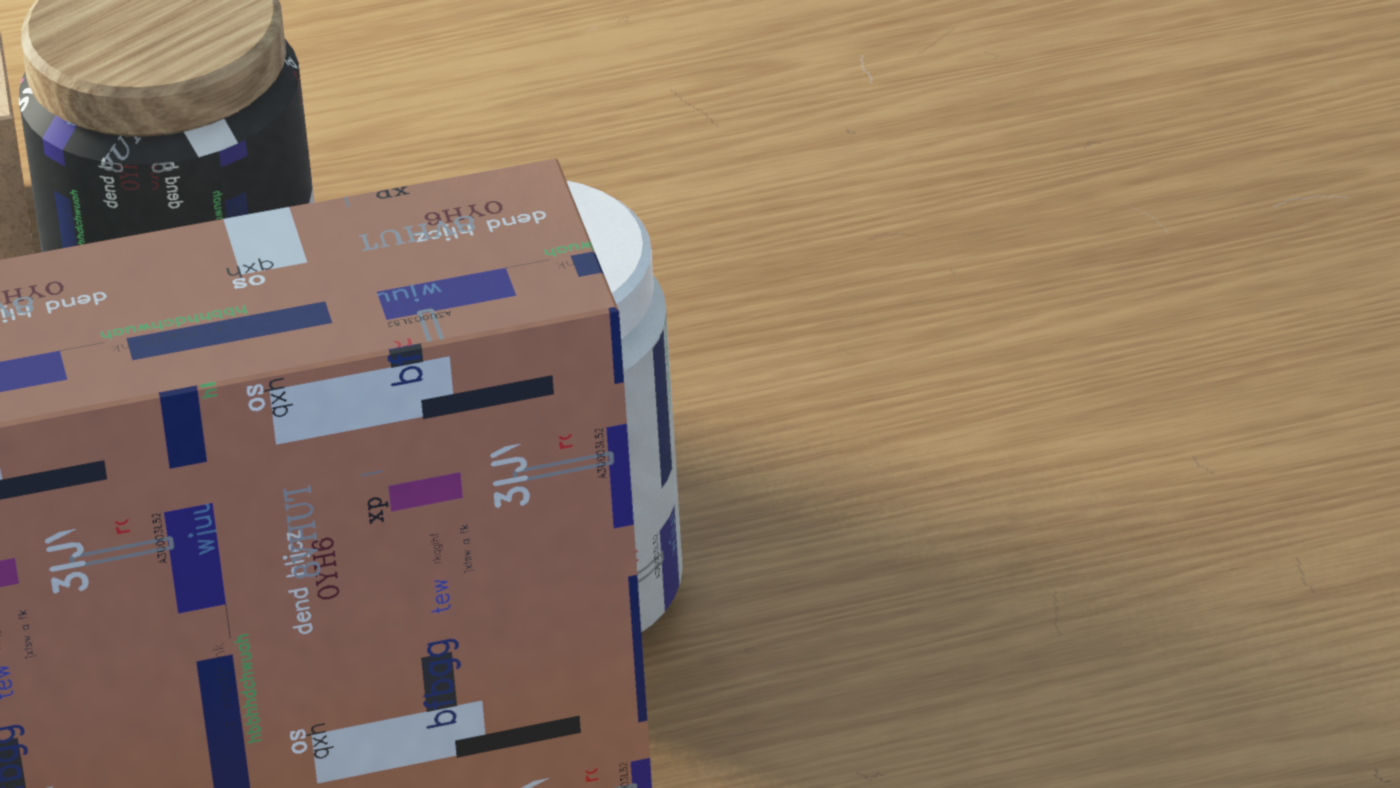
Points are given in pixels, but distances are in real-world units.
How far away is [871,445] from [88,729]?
29.7 centimetres

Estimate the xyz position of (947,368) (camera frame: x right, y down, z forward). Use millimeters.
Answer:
(66, -7, 1394)

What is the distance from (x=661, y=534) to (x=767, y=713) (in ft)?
0.17

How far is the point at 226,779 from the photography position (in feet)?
3.80

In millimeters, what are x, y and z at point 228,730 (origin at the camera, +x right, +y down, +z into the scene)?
(-103, 74, 1150)

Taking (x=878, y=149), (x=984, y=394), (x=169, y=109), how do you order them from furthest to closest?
(x=878, y=149), (x=984, y=394), (x=169, y=109)

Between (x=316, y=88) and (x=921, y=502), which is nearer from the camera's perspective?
(x=921, y=502)

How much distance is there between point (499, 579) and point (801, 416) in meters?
0.25

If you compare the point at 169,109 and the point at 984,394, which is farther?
the point at 984,394

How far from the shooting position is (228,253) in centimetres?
112.9

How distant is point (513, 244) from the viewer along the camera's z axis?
1127 millimetres

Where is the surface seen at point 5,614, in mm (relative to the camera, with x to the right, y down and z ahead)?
(-148, 47, 1115)

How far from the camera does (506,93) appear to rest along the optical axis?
1.50 m

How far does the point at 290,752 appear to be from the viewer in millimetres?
1158

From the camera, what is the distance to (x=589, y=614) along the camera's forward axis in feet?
3.79

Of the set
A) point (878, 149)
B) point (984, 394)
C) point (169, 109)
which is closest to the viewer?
point (169, 109)

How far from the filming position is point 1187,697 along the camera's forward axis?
128.6 centimetres

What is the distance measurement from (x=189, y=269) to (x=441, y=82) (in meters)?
0.39

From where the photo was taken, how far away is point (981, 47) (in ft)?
4.96

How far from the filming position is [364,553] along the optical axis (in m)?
1.13

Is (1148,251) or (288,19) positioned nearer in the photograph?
(1148,251)

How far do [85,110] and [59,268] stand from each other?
180mm

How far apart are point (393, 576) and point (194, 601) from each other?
0.04m
